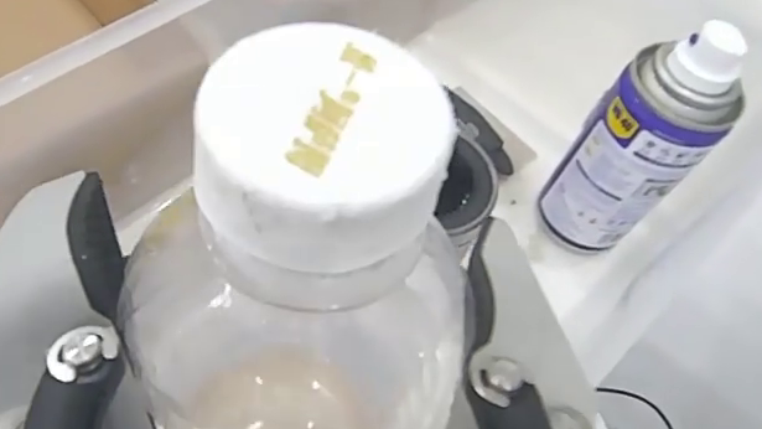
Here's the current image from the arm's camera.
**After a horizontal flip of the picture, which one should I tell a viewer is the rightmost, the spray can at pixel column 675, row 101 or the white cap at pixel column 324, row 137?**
the white cap

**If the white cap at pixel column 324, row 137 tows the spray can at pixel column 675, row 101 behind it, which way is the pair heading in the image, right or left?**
left

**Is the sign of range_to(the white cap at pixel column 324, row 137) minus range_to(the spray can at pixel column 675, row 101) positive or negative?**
negative

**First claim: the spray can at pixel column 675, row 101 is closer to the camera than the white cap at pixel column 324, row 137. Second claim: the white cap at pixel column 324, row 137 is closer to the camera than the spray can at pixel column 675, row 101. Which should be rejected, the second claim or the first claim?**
the first claim

